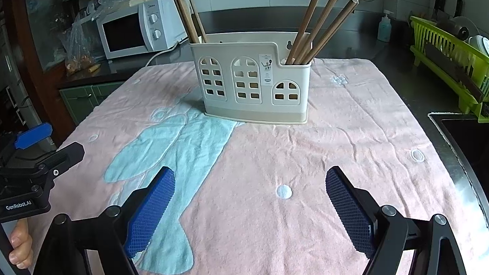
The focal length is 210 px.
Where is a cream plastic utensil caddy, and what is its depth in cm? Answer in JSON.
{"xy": [244, 81], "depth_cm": 32.7}
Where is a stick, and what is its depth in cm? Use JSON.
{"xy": [304, 49], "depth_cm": 28.6}
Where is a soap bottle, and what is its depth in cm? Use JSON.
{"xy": [385, 28], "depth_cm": 79.5}
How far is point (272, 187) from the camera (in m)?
0.254
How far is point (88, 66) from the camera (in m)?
0.933
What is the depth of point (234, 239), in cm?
19.9
